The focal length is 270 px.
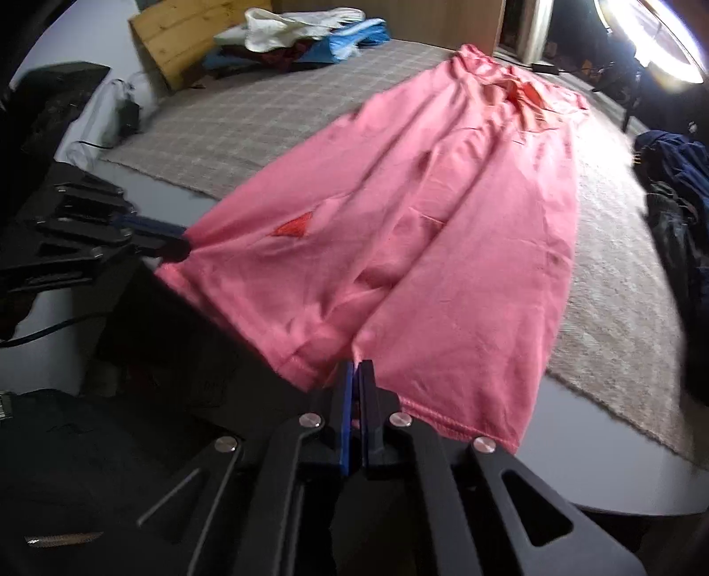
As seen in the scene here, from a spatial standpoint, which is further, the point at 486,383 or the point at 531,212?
the point at 531,212

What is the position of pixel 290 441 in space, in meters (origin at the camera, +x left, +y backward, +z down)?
(0.019, -0.073, 0.043)

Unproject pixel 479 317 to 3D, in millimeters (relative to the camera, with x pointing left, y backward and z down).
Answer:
(-76, -156, 12)

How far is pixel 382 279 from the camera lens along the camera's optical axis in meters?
0.170

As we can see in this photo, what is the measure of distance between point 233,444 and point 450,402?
110mm

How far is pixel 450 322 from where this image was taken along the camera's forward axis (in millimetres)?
154

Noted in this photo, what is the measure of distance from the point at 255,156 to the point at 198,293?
18.7cm

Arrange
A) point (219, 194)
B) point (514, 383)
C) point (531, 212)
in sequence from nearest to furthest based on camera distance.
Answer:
point (514, 383) → point (531, 212) → point (219, 194)

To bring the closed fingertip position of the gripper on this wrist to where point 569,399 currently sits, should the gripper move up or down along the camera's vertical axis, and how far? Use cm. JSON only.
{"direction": "down", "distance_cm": 3.0}

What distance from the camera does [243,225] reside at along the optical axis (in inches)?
7.42

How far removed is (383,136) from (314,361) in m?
0.218

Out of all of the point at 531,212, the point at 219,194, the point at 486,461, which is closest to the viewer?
the point at 486,461

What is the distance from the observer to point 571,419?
0.125 meters

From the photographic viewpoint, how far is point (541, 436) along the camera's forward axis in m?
0.124

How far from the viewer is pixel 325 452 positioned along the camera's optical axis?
0.074m

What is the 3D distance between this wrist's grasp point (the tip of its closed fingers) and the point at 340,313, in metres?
0.044

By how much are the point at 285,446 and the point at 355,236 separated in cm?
14.3

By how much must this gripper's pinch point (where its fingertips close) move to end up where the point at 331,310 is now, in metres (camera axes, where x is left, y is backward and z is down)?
(0.015, -0.033, -0.030)

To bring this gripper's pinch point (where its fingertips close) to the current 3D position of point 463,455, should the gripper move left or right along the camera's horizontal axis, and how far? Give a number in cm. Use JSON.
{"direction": "right", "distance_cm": 3.1}

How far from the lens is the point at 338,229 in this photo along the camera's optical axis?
0.611ft

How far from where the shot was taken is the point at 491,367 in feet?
0.463

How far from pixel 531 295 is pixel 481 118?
0.225 metres

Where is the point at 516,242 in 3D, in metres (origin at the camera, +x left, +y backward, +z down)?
(-0.122, -0.177, -0.043)

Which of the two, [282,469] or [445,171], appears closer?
[282,469]

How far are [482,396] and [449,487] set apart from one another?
0.095m

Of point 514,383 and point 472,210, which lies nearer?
point 514,383

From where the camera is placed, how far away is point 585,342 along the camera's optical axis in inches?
5.59
